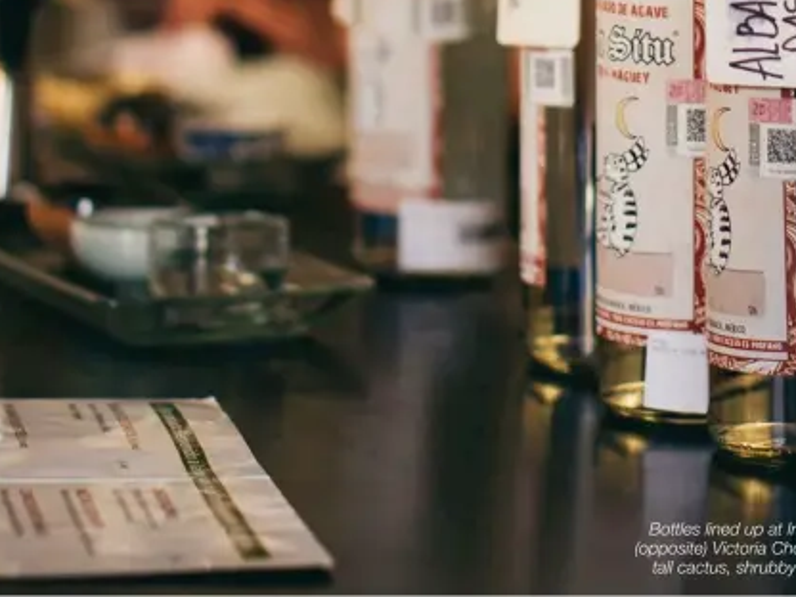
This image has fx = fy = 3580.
ok so the small white ceramic bowl at pixel x=117, y=240 and the white bottle label at pixel x=649, y=171, which one is further away from the camera in this shot
Answer in a sentence.
Depth comparison of the small white ceramic bowl at pixel x=117, y=240 and the white bottle label at pixel x=649, y=171: the farther is the small white ceramic bowl.

please estimate depth for the black rectangular tray at pixel x=132, y=303
(Unit: centimeters) Roughly is fine. Answer in a sentence.
The distance from the camera to the black rectangular tray at pixel x=132, y=303 is 154 centimeters.

What's your best estimate of how long the glass tumbler at pixel x=219, y=255 is, in centimeters? Roughly is fine. Answer in a sentence.
The actual length of the glass tumbler at pixel x=219, y=255 is close to 6 centimeters.

